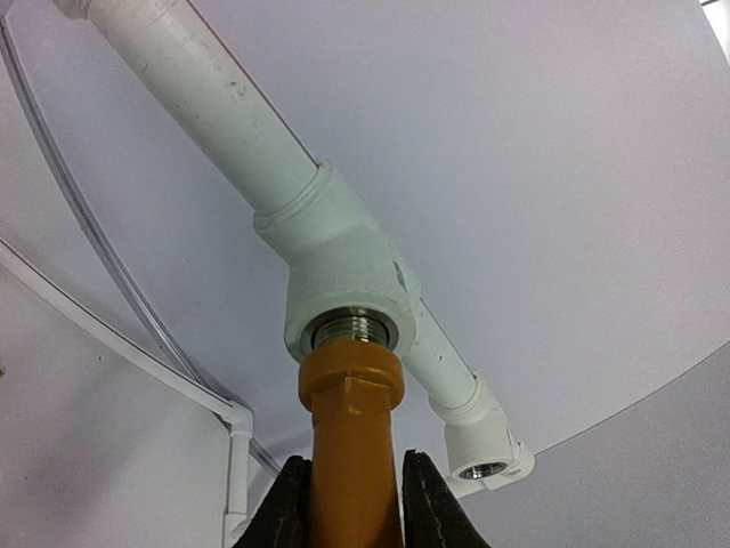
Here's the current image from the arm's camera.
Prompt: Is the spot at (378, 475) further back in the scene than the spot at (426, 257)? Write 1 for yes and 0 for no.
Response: 0

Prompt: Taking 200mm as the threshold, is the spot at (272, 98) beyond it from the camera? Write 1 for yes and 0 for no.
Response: 1

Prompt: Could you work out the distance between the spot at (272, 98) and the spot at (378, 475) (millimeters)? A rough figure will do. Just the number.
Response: 452

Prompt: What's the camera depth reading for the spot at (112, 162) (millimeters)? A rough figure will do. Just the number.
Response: 480

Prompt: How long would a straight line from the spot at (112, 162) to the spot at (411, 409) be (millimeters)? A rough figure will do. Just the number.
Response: 568

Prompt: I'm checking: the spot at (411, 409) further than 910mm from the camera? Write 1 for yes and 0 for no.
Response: 0

